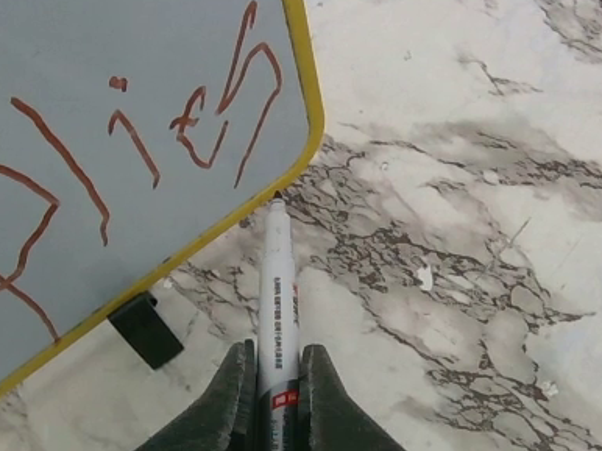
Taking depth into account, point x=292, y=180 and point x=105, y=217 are 0.07m apart.
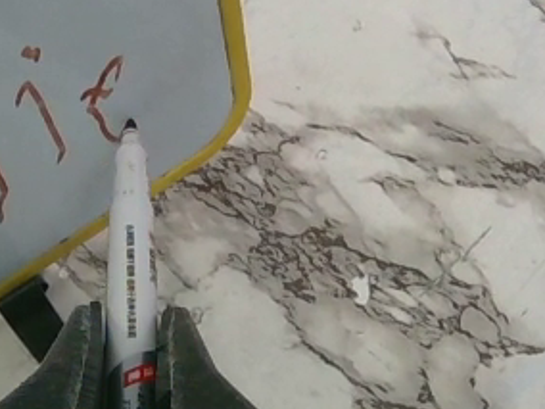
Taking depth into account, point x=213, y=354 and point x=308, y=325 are 0.03m apart.
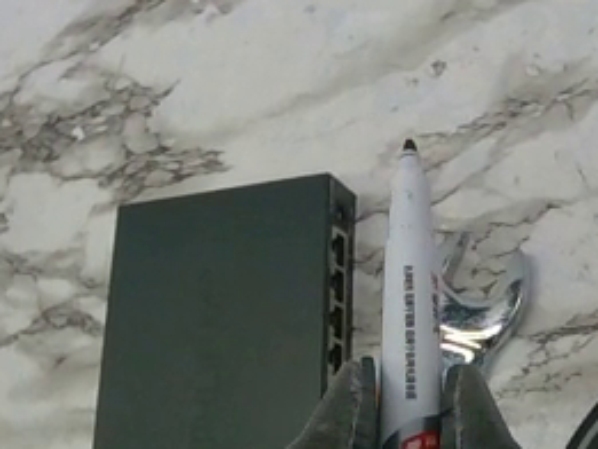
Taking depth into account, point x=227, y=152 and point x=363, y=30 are 0.08m apart.
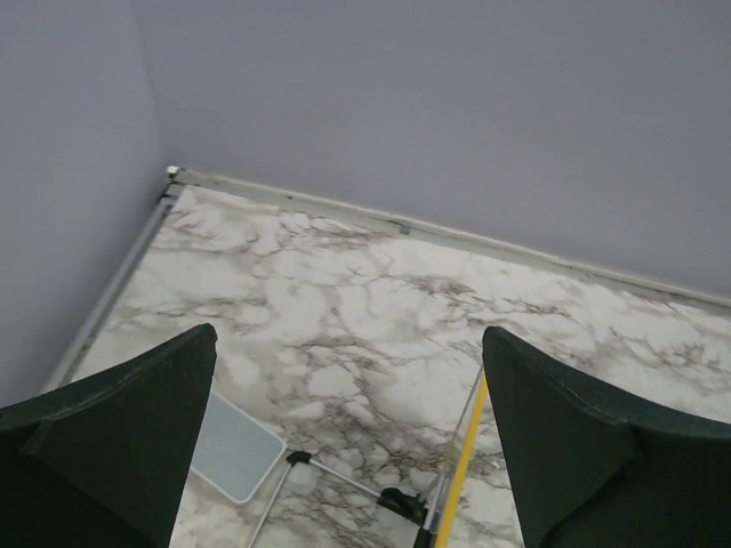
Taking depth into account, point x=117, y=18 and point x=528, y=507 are 0.58m apart.
